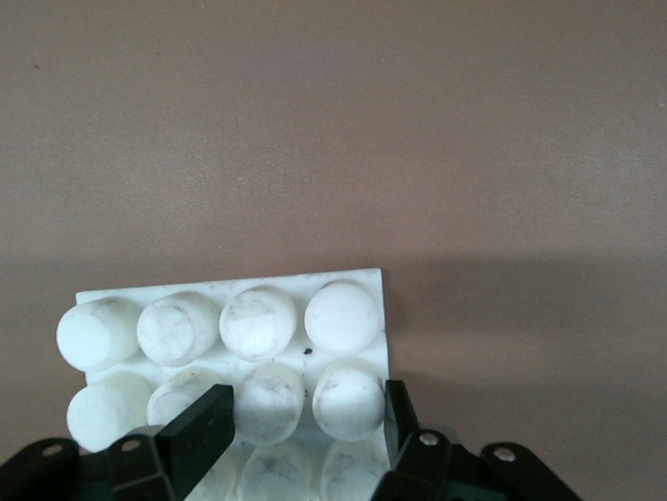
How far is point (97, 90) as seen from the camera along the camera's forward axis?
168 mm

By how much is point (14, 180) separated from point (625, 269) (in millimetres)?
258

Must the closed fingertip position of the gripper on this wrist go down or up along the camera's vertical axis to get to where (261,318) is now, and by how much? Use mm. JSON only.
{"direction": "up", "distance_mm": 36}

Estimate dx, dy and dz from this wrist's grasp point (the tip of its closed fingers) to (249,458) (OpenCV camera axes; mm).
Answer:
(-23, 20, -9)

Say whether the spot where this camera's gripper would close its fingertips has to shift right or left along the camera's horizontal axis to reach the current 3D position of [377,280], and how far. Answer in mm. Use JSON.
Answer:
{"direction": "right", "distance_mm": 27}

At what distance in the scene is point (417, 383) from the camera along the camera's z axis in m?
0.166

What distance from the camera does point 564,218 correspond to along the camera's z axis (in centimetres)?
16.0

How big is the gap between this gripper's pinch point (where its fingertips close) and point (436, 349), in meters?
0.056

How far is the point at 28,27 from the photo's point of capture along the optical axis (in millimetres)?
168

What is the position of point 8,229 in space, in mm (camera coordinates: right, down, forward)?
(-142, -10, 173)

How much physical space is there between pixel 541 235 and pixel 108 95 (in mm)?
187

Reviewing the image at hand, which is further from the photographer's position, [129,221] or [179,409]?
[129,221]

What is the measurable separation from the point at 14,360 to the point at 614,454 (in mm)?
258

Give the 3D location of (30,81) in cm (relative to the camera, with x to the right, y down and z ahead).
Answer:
(-13.0, -7.2, 17.0)

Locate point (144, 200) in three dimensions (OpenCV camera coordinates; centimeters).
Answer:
(-8.1, -2.2, 16.9)

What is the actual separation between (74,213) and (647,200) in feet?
0.773

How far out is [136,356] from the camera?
6.43 inches

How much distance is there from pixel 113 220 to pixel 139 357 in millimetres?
59

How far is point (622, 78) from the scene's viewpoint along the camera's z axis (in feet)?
0.512

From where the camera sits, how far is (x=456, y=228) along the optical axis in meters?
0.162

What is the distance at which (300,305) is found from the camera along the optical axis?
159 mm

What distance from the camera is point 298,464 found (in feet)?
0.493
